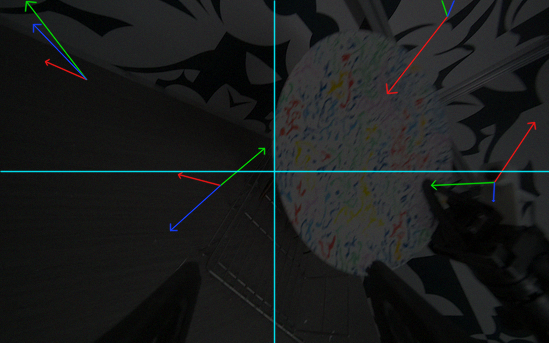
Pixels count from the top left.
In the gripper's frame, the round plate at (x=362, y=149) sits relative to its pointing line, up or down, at 0.4 centimetres up.
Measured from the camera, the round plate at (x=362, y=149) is 21.9 centimetres away.
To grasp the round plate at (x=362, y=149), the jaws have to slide right.
